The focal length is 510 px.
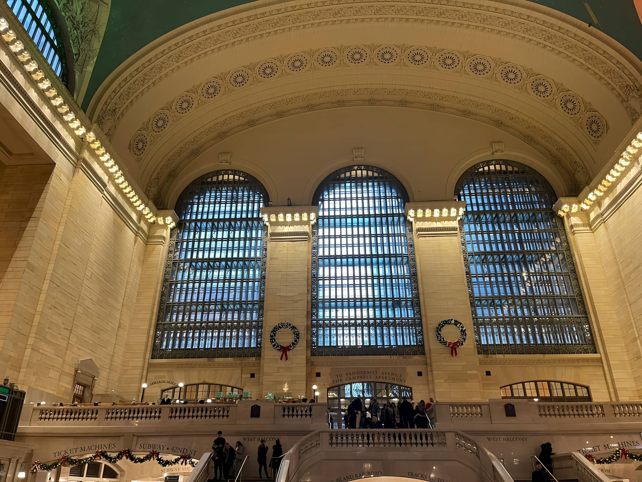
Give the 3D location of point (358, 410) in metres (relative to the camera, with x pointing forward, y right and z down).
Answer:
(17.25, 1.27, 5.71)

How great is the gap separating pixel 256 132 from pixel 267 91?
2323mm

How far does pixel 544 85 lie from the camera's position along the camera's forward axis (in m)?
24.4

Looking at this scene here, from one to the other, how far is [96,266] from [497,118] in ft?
67.9

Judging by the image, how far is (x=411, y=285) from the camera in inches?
941

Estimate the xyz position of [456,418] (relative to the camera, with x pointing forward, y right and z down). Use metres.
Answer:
(14.11, 3.72, 4.87)

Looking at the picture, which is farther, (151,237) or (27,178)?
(151,237)

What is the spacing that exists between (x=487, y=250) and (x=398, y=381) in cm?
783

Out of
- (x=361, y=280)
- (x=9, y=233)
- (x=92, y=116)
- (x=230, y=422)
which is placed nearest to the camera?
(x=230, y=422)

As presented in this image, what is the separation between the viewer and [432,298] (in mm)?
22969

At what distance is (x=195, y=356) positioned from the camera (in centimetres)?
2261

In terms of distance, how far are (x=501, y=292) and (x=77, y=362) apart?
58.6 ft

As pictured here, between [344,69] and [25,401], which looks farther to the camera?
[344,69]

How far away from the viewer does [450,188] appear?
1005 inches

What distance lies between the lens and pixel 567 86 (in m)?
23.6

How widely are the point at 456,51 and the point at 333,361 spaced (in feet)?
51.8

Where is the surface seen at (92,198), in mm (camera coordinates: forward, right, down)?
(20219, -9006, -1674)

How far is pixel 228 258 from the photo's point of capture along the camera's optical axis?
25.0 m

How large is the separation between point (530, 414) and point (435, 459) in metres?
3.30

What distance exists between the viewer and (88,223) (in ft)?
64.9

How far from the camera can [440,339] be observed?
21.9 m

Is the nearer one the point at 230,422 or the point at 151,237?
the point at 230,422

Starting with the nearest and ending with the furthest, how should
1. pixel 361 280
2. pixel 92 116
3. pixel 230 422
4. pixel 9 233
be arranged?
1. pixel 230 422
2. pixel 9 233
3. pixel 92 116
4. pixel 361 280
